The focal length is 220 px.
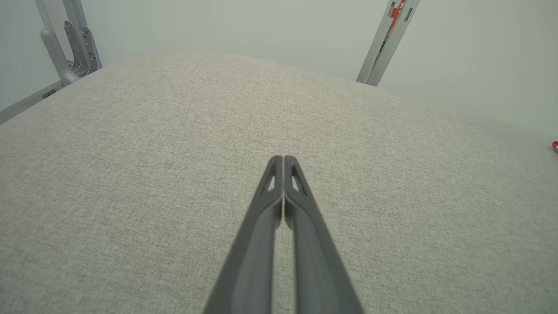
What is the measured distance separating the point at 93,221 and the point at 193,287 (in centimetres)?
8.9

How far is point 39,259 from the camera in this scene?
0.134 metres

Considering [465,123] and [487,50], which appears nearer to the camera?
[465,123]

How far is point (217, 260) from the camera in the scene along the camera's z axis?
0.153 meters

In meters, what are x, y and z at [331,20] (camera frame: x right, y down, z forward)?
(0.154, -0.398, 0.622)

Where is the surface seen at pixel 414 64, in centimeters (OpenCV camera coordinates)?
(42.1, -28.8, 66.6)

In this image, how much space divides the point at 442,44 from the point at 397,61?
0.408 feet

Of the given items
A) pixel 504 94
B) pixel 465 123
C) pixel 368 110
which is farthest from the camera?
pixel 504 94

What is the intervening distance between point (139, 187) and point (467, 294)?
0.273m

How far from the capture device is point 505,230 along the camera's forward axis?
20.9 cm

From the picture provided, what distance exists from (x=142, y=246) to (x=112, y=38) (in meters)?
0.930

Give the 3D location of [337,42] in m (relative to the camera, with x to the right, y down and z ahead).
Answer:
(0.179, -0.353, 0.658)

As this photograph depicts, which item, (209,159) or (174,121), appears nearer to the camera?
(209,159)

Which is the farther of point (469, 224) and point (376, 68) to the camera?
point (376, 68)

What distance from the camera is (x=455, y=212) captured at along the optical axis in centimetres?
21.3

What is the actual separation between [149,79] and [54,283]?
26.0 centimetres

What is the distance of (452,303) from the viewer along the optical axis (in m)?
0.160

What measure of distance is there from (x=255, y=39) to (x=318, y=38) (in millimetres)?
200

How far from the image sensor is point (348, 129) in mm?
278

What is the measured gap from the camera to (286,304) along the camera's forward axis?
0.144m

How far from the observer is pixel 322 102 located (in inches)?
12.53

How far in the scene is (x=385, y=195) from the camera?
21.3 cm

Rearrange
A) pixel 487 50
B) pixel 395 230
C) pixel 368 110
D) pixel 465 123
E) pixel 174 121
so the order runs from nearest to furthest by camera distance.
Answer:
1. pixel 395 230
2. pixel 174 121
3. pixel 368 110
4. pixel 465 123
5. pixel 487 50
